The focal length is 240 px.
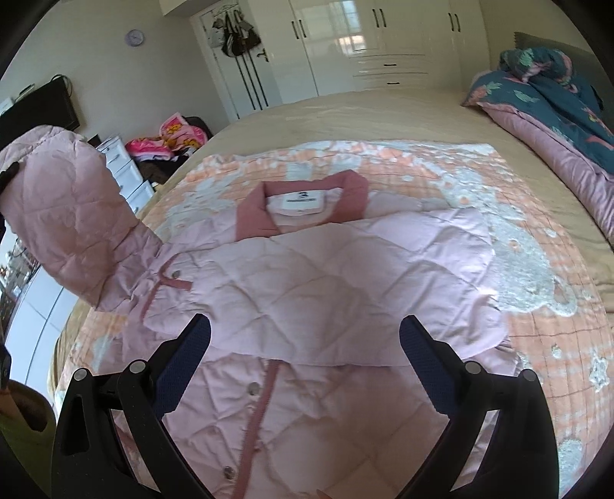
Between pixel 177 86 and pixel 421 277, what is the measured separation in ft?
9.758

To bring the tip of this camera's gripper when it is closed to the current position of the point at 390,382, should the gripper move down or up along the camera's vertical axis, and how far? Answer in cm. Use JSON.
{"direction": "down", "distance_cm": 8.3}

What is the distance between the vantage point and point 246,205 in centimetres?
41.9

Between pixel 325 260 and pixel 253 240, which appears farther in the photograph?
pixel 253 240

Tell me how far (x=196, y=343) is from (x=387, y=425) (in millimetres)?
174

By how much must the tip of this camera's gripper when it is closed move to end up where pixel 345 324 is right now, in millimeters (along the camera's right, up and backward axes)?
(36, -32, -85)

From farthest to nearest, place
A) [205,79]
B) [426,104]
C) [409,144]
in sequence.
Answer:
[205,79]
[426,104]
[409,144]

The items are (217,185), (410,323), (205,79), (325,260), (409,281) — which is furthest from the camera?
(205,79)

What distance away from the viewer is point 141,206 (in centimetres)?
132.4

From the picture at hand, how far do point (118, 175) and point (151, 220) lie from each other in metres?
1.033

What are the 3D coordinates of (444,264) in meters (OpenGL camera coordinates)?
(0.146, -0.013, -0.219)

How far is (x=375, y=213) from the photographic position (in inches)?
13.27

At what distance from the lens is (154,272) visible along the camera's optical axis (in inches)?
14.36

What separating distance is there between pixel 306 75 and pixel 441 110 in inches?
71.08

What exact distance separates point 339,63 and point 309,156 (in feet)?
6.825

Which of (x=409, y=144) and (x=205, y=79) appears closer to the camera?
(x=409, y=144)

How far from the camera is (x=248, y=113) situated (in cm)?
286.3

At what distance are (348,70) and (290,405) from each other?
2.623 meters

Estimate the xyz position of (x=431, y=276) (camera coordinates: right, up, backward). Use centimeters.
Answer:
(12.8, -2.5, -21.7)

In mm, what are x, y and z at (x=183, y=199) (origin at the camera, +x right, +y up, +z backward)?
(-359, 157, -616)

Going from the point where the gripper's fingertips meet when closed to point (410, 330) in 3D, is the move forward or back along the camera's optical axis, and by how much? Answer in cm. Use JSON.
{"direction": "back", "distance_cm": 3.4}

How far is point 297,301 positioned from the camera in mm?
240

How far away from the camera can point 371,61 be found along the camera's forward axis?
5.618ft

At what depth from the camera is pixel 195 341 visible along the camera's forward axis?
0.089m

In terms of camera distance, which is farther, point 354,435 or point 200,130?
point 200,130

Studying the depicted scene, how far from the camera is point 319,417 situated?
0.175 metres

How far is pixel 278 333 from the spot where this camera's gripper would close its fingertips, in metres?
0.109
